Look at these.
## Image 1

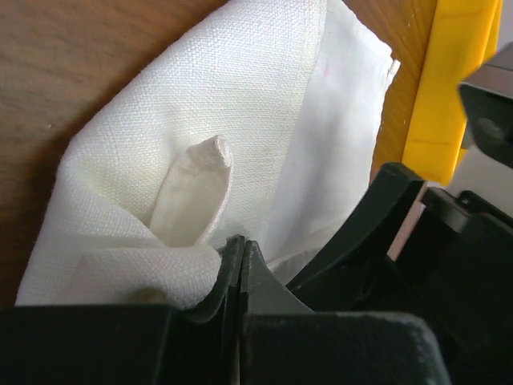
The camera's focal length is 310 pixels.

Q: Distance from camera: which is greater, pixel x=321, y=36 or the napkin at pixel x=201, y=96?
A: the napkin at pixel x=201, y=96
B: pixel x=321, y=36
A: B
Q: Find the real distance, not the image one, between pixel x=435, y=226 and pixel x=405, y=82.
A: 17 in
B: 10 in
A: B
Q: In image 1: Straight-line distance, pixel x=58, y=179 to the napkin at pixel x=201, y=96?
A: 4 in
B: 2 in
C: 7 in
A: B
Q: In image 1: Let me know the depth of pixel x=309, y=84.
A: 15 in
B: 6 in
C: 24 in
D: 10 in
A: B
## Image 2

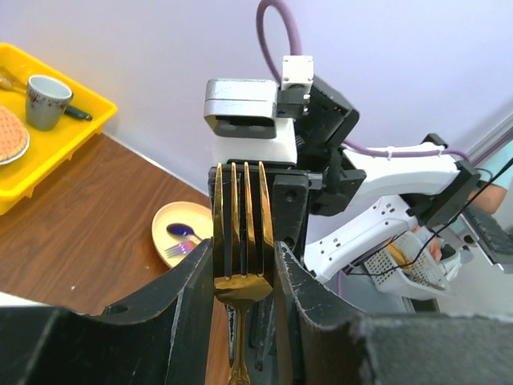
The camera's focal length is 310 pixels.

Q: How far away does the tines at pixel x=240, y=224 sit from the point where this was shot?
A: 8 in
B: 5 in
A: B
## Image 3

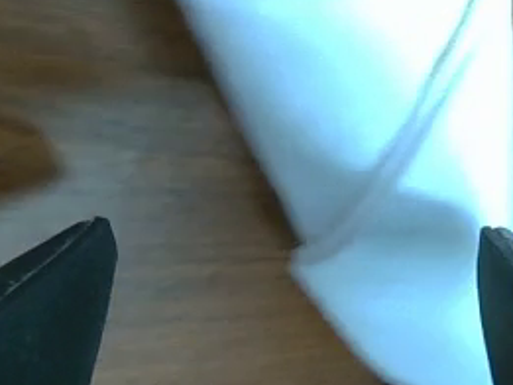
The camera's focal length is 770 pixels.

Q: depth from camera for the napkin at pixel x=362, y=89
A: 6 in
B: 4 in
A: A
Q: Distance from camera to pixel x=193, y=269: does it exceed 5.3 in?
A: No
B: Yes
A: B
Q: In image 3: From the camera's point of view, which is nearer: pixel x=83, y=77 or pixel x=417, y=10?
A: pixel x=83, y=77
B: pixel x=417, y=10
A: B
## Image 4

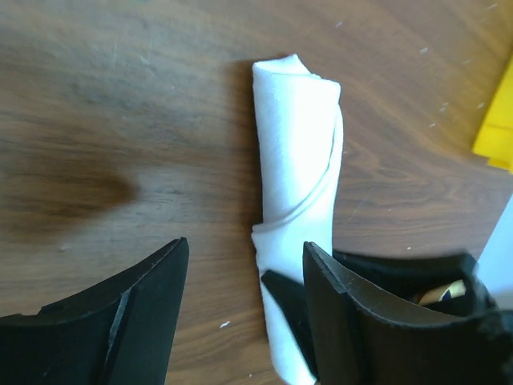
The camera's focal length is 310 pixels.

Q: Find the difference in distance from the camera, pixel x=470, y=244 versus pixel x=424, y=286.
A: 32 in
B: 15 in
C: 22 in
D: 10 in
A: B
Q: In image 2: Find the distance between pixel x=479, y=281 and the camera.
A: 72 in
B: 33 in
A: A
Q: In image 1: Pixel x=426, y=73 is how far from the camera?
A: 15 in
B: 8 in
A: A
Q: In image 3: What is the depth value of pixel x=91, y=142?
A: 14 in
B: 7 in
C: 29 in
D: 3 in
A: B
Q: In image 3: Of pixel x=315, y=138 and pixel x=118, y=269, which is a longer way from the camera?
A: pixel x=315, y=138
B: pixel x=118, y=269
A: B
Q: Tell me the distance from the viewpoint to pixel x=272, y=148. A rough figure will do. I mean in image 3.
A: 6 in.
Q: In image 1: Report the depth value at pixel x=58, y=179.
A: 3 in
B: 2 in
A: A
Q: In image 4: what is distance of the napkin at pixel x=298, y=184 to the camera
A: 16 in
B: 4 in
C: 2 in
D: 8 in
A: D
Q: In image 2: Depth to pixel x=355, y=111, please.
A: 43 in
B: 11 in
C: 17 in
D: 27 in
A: B
